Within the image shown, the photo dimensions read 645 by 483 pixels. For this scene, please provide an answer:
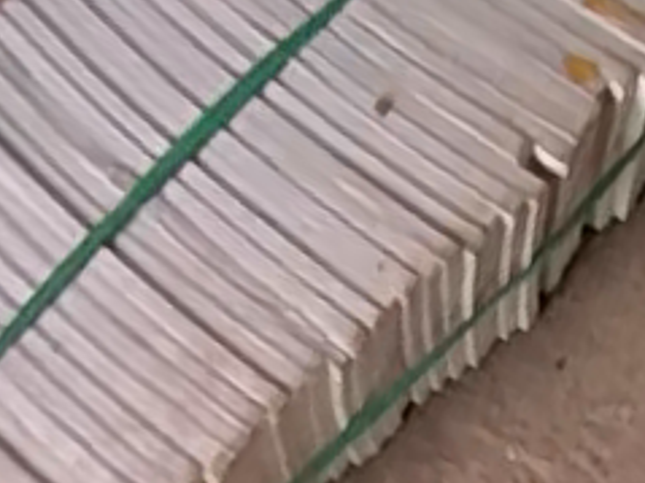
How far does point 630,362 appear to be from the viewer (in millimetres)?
877

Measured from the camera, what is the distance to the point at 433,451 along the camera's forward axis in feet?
2.843

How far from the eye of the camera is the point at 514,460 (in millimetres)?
863

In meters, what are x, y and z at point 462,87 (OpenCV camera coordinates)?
(0.068, -0.074, 0.796)

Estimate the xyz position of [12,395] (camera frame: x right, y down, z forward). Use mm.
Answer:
(-140, 69, 771)

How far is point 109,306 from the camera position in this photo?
781 millimetres

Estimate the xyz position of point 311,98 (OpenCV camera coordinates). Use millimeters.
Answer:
(-5, -70, 809)

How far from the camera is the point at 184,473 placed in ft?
2.443

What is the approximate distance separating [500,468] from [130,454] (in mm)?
211

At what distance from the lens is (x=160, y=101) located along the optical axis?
0.823m

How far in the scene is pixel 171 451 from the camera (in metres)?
0.747

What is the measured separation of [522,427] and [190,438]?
0.663 ft

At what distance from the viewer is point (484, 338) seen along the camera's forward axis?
34.62 inches

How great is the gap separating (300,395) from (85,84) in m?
0.197

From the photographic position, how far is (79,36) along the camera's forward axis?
846mm

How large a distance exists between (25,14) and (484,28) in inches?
9.20
